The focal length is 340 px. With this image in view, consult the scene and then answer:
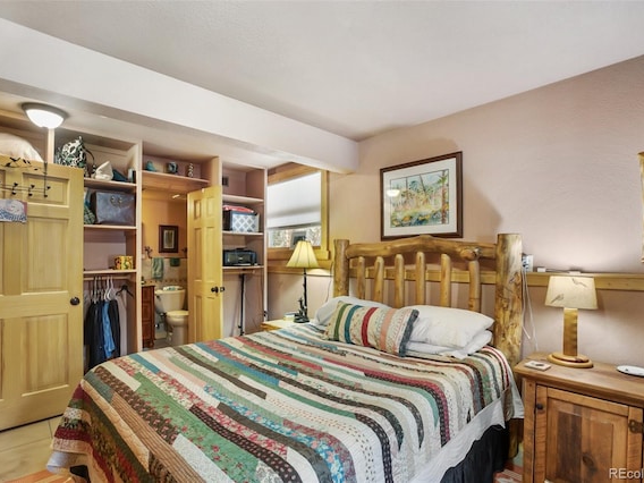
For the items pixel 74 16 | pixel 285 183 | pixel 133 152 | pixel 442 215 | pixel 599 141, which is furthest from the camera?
pixel 285 183

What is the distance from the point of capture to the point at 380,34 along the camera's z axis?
5.54 ft

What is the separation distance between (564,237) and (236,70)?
228cm

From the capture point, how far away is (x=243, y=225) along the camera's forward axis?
13.0 feet

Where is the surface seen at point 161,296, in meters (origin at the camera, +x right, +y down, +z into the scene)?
(-2.04, 0.70, 4.26)

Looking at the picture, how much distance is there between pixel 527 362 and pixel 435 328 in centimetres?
52

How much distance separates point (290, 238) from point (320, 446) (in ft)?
10.1

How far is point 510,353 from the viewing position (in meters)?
2.18

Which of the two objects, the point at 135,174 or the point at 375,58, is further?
the point at 135,174

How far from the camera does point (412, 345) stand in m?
2.15

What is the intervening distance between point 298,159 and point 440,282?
1544mm

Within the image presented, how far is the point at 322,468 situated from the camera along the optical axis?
101cm

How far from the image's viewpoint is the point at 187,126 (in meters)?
2.15

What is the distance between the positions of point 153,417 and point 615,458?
6.80 feet

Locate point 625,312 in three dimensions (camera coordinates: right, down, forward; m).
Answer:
(1.71, 0.40, 1.90)

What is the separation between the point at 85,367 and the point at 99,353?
0.24 metres

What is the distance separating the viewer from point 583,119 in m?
2.08

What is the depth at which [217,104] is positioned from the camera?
7.55ft

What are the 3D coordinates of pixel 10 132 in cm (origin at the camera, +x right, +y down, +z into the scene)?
(-260, -91, 279)

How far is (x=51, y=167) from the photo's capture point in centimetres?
270

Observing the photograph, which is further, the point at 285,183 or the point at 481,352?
the point at 285,183

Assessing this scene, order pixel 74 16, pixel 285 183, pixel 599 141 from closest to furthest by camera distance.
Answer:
pixel 74 16
pixel 599 141
pixel 285 183
